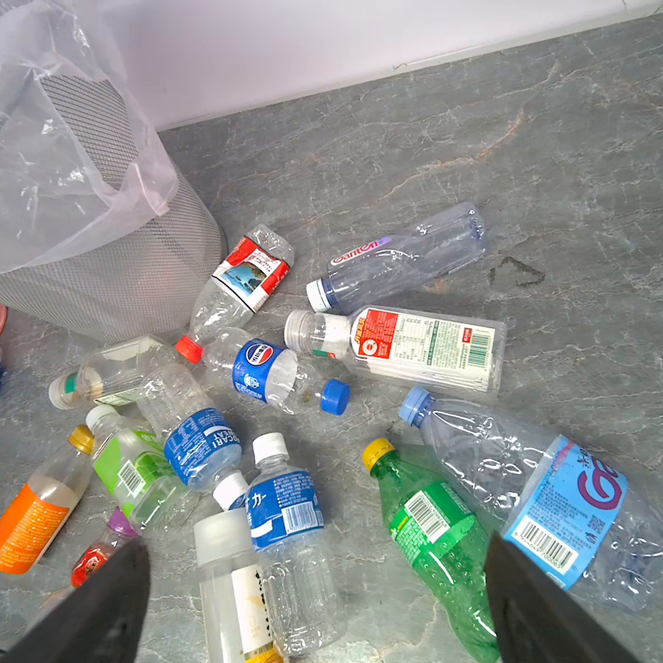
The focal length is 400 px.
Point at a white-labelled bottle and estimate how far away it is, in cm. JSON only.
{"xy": [249, 364], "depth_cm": 39.0}
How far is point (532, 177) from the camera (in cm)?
41.9
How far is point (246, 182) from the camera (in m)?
0.56
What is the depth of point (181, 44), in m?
0.56
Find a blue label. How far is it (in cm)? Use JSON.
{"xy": [562, 523], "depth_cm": 27.1}
